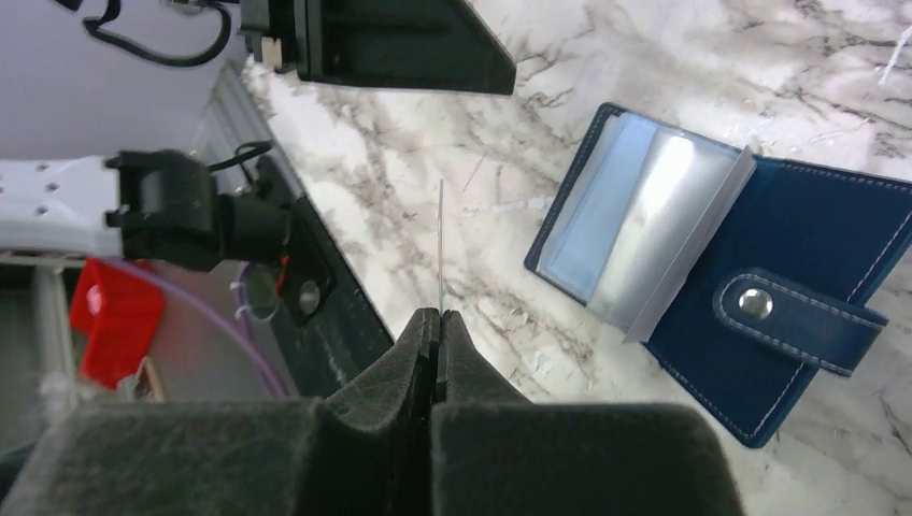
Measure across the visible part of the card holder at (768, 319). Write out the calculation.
Real span ≈ 10.2 cm
Edge pixels: (715, 416), (859, 174)
Span in pixels = √((859 − 715)² + (416 − 174)²) = 282 px
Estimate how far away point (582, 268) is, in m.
0.252
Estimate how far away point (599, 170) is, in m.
0.247
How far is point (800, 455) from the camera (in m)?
0.194
